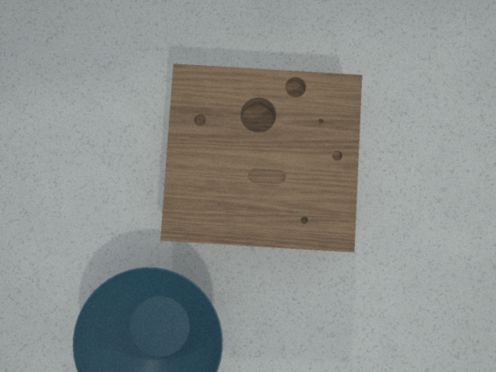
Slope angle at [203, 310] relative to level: 49°
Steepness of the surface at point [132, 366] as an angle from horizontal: 45°
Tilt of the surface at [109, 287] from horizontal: 56°
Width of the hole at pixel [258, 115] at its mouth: 1 inch
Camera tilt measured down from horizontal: 87°
